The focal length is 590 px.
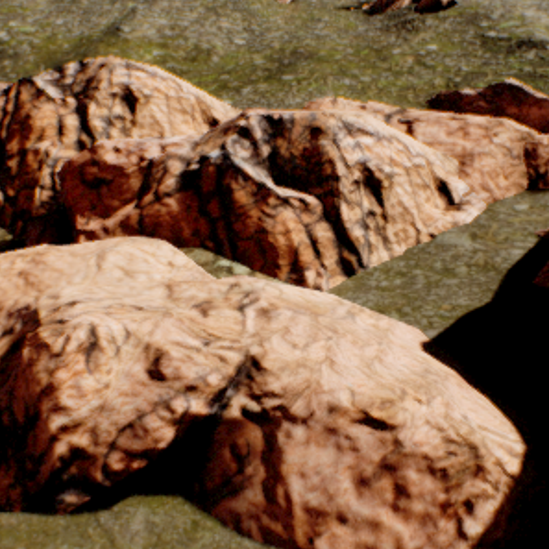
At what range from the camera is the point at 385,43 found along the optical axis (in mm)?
58366

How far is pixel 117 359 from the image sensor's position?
16.9 meters

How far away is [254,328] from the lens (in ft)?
58.0

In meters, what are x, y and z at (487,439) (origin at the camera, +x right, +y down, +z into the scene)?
(5.25, 4.06, 13.92)

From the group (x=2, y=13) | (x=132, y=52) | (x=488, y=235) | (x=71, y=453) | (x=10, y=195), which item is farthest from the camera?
(x=2, y=13)

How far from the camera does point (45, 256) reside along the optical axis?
2487cm

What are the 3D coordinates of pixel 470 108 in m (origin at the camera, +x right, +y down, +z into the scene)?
(13.86, -11.63, 40.56)

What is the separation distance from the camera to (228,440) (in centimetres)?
1579

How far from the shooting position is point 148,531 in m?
15.1

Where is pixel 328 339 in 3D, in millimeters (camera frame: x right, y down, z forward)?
(1661, 1950, 17498)

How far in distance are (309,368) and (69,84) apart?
29.4 meters

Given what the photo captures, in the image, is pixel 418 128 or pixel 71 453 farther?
pixel 418 128

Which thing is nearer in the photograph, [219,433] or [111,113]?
[219,433]

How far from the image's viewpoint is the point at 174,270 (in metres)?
23.2

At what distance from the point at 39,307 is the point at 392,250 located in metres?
14.5

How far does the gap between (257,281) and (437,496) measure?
983cm

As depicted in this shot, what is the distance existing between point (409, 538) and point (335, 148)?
17616mm

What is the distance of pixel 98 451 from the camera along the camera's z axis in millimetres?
15864

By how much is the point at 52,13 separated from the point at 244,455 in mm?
69317

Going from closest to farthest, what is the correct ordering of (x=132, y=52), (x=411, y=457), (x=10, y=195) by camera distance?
(x=411, y=457) → (x=10, y=195) → (x=132, y=52)

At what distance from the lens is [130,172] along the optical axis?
2830 centimetres

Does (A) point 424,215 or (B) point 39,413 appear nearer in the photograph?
(B) point 39,413

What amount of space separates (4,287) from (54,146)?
12820 millimetres
